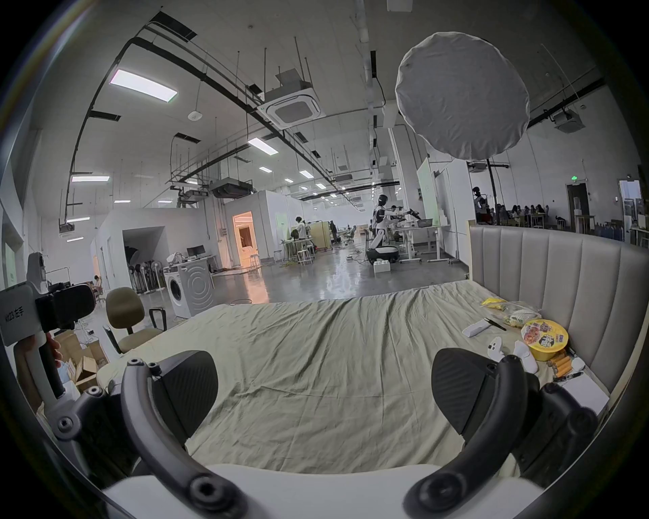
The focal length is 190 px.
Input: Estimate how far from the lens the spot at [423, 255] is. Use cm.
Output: 423
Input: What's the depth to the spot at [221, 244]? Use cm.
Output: 722
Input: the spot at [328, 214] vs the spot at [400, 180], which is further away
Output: spot at [328, 214]
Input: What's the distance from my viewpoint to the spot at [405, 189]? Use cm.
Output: 539
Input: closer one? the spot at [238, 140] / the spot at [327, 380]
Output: spot at [327, 380]
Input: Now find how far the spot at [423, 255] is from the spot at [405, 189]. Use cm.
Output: 238
